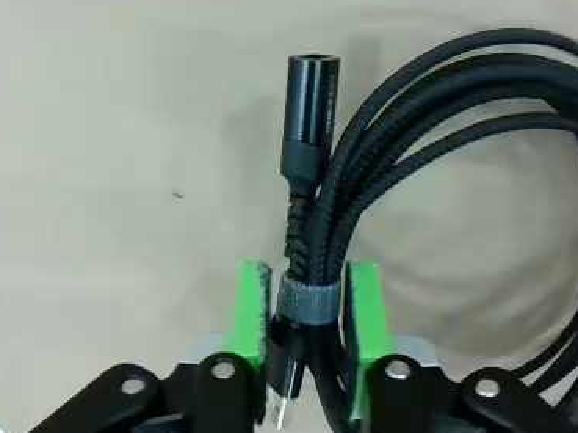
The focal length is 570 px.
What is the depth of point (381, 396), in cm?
9.4
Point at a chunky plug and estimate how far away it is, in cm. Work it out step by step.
Location: (310, 107)
Opposite edges: (304, 198), (314, 56)
Apparent size = sqrt((314 - 304)^2 + (198 - 56)^2) = 142 px
Actual size ≈ 3.3 cm
Depth = focal length * actual size / apparent size = 570 * 3.3 / 142 = 13.2 cm
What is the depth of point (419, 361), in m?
0.105
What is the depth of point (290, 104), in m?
0.130
